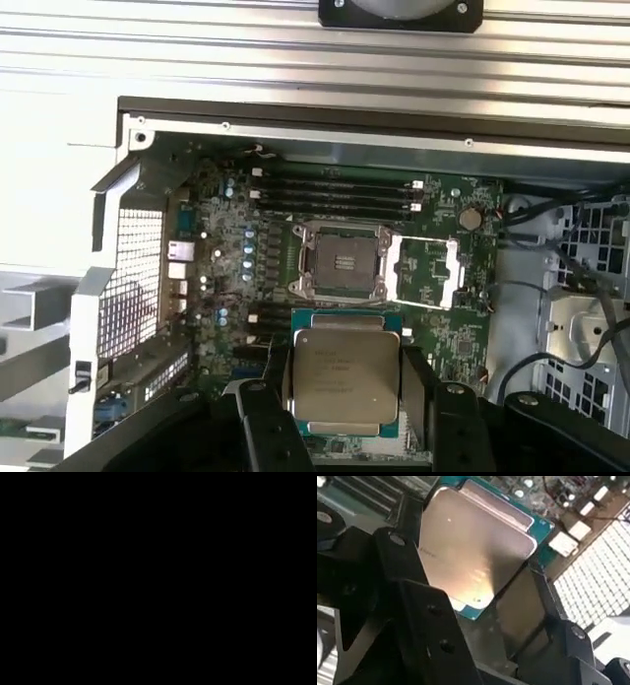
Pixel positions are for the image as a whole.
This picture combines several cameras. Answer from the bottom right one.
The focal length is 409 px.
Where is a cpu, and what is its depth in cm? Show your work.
Location: (472, 555)
Edge pixels: (422, 514), (514, 574)
Size in pixels = sqrt((514 - 422)^2 + (574 - 514)^2) = 110 px
True size ≈ 4.0 cm
Distance from the camera = focal length * true size / size in pixels = 409 * 4.0 / 110 = 14.9 cm
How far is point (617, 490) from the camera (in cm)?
35.4
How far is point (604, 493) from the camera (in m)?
0.36
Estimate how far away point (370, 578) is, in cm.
10.1
